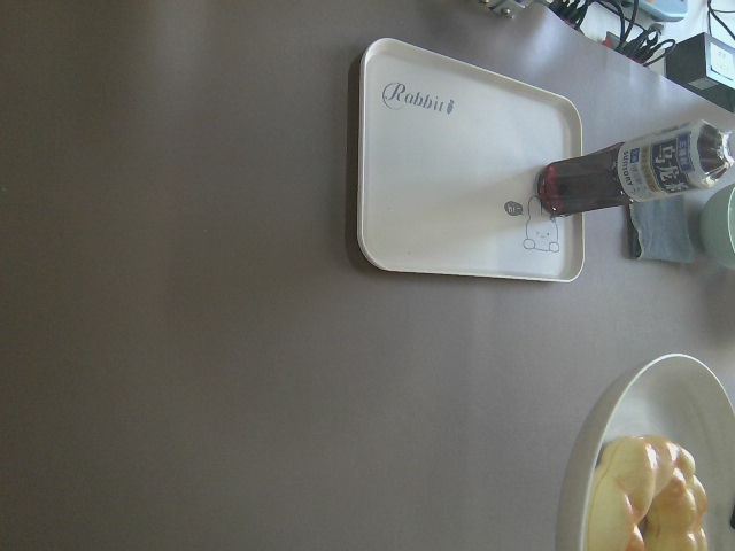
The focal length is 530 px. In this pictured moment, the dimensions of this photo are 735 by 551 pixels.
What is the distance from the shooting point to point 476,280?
0.555 m

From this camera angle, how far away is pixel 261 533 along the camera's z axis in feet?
1.377

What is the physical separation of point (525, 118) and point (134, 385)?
0.486 meters

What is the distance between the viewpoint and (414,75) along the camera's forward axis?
1.727ft

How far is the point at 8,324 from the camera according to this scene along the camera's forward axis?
342mm

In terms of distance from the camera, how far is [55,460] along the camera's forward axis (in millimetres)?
351

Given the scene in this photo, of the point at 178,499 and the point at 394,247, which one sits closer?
the point at 178,499

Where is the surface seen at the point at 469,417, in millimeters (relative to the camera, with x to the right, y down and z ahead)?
(102, 140, 539)

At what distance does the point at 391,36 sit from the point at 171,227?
0.285 m

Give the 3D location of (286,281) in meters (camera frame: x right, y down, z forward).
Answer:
(-0.068, 0.003, 0.445)

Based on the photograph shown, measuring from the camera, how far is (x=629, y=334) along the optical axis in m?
0.688

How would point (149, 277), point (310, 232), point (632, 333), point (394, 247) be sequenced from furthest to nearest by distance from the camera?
point (632, 333), point (394, 247), point (310, 232), point (149, 277)

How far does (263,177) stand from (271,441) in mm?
215

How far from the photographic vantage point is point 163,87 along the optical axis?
0.402m

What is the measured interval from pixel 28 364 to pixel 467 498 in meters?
0.405

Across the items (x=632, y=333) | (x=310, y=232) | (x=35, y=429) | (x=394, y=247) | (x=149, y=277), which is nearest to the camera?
(x=35, y=429)

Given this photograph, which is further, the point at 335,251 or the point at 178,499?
the point at 335,251

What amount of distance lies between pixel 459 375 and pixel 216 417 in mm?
245

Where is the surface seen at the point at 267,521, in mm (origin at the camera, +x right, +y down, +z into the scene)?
(-80, 193, 423)

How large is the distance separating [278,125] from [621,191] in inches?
13.32

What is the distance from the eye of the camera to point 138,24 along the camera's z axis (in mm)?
396

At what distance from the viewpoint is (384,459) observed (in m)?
0.484

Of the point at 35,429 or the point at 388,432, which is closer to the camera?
the point at 35,429
